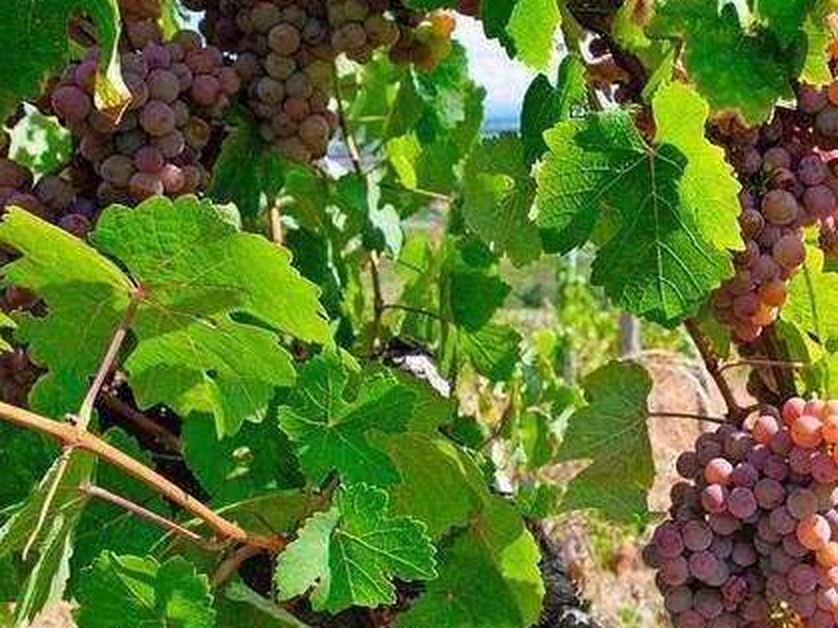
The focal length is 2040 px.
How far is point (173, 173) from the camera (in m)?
1.08
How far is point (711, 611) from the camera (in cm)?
106.0
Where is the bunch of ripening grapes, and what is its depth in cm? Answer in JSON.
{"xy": [819, 179], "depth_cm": 101.7}
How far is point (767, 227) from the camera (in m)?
1.01
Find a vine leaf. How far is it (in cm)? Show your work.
Location: (643, 205)
Endpoints: (591, 115), (701, 303)
Size in the image = sqrt((701 - 591)^2 + (303 - 115)^2) = 218 px
True size: about 10.4 cm
Distance = focal length * true size / size in the image = 2040 * 10.4 / 218 = 97.3 cm
